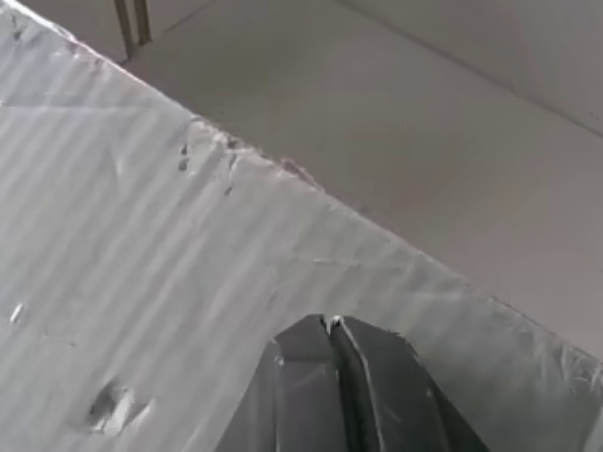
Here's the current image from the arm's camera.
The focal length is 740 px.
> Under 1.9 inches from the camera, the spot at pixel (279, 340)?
no
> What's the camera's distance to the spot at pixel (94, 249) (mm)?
Maybe 97 millimetres.
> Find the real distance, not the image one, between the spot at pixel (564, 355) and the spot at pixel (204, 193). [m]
Just about 0.047 metres.
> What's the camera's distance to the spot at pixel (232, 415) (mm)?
Somewhere near 84 millimetres.
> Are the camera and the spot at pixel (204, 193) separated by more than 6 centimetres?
yes
